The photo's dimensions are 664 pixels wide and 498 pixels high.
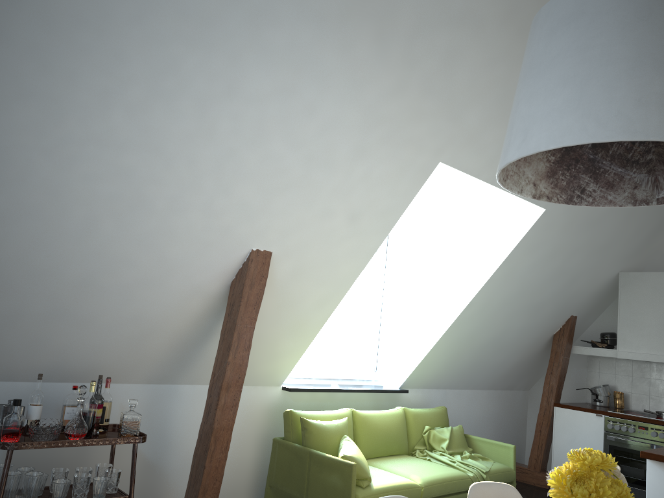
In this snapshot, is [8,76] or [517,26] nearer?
[8,76]

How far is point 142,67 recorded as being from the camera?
251cm

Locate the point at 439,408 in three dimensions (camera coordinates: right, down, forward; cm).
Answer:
(102, 152, 546)

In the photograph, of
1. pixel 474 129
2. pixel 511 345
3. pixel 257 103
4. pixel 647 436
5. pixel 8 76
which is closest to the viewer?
pixel 8 76

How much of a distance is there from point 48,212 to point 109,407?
4.21 feet

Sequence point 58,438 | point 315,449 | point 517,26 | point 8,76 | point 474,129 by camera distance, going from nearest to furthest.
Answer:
1. point 8,76
2. point 58,438
3. point 517,26
4. point 474,129
5. point 315,449

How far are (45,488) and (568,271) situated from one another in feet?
15.5

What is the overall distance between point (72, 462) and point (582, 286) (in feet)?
16.2

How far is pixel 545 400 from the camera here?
20.8ft

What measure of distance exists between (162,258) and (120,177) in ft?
1.93

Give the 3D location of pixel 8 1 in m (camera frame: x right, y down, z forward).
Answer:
(-1.20, -0.92, 2.13)

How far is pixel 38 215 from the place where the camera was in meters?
2.72

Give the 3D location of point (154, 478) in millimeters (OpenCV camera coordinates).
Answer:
(-1182, 1532, 3832)

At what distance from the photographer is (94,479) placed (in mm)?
3101

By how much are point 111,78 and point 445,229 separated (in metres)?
3.62

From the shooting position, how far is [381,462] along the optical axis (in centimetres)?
454

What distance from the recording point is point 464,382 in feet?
20.1

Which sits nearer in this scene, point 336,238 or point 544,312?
point 336,238

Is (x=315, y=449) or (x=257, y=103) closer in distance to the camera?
(x=257, y=103)

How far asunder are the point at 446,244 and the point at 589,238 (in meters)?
1.34

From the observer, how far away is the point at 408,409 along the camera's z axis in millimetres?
5136

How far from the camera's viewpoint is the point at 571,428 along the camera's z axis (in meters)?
5.95

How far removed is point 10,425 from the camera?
286cm
